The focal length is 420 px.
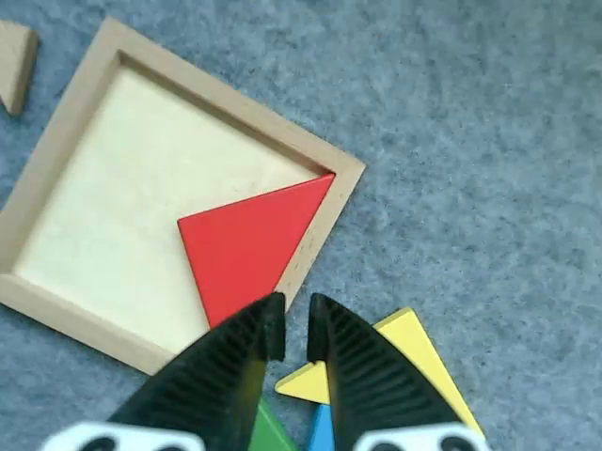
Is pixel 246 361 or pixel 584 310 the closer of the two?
pixel 246 361

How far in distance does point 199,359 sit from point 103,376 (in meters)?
0.12

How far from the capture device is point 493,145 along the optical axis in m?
0.19

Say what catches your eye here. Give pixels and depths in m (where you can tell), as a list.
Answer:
- yellow triangle [414,361]
- red triangle [249,244]: 0.176 m

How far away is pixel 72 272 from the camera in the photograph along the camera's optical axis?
6.99 inches

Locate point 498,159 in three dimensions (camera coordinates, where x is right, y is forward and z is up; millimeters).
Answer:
(84, 192, 30)

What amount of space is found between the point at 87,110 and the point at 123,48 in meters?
0.03

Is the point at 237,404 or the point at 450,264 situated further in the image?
the point at 450,264

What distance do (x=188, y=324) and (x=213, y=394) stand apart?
4.06 inches

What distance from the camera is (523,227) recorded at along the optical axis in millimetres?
193

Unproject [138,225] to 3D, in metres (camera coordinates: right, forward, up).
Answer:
(-0.073, 0.179, 0.000)

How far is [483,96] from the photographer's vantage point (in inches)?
7.49

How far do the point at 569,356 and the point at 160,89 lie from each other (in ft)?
0.71

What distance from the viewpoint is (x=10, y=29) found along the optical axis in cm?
16.7

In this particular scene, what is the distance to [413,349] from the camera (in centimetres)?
18.2

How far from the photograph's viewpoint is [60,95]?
7.01 inches

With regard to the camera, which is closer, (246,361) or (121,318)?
(246,361)

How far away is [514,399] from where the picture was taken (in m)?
0.19
